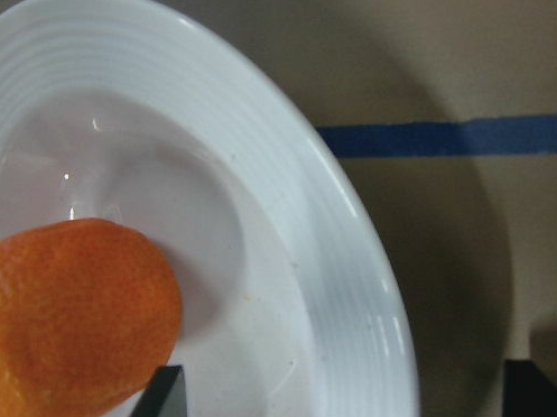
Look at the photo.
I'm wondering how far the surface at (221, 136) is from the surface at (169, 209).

About 6.1 cm

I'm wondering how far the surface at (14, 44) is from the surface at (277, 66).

About 9.4 cm

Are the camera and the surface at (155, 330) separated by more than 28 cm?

No

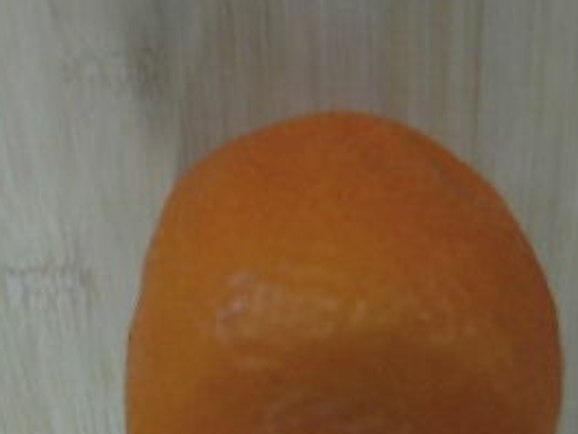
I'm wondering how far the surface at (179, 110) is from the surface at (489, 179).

About 5.8 cm

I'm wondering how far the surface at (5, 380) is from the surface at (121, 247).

About 4.2 cm

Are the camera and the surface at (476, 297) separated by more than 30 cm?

No

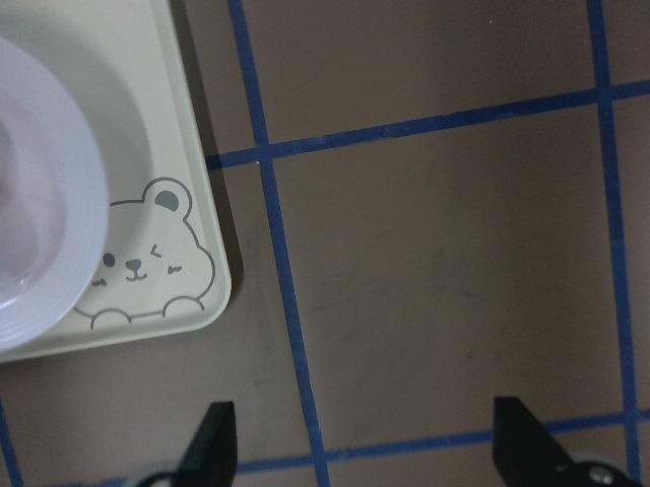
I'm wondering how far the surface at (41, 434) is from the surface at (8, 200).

About 18.3 cm

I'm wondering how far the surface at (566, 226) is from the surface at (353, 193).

About 15.2 cm

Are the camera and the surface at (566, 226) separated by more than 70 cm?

No

